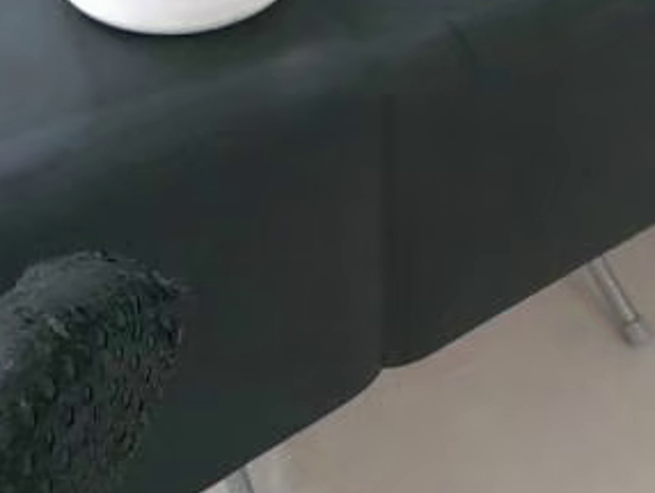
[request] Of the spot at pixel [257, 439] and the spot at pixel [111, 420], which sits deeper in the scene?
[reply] The spot at pixel [257, 439]
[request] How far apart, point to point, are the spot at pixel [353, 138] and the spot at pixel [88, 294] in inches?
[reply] Roughly 5.8 in
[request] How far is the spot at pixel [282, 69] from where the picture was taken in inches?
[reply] Roughly 8.4 in
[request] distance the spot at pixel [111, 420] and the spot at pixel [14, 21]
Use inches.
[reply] Roughly 6.3 in
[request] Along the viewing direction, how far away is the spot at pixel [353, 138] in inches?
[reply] Roughly 8.8 in
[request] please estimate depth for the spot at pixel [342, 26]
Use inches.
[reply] Roughly 8.6 in
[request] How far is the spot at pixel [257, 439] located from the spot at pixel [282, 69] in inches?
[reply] Roughly 4.6 in
